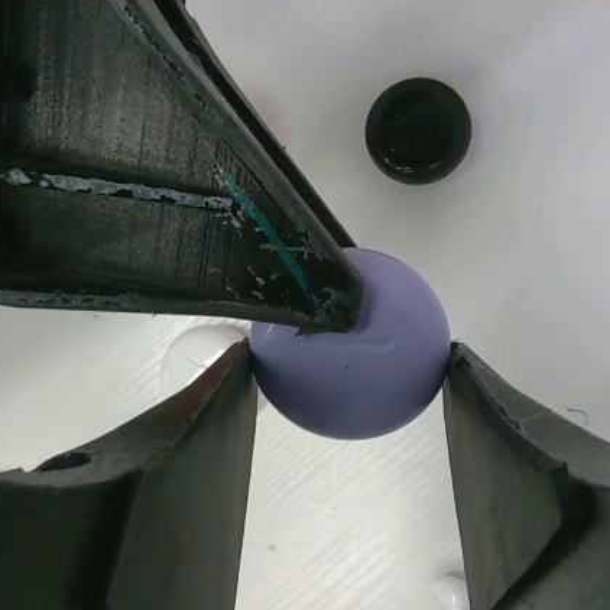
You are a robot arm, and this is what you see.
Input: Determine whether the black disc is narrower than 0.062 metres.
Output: yes
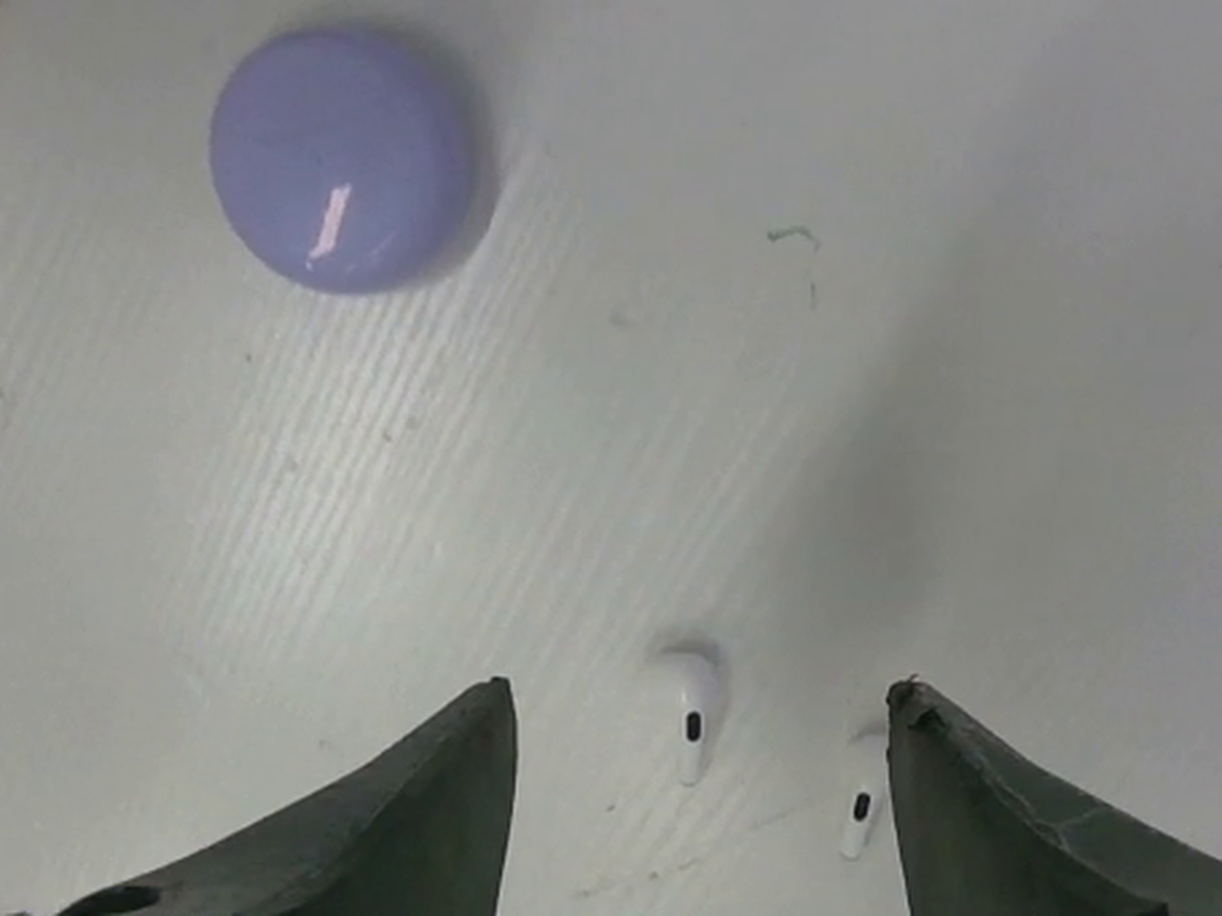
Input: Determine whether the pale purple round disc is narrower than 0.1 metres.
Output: yes
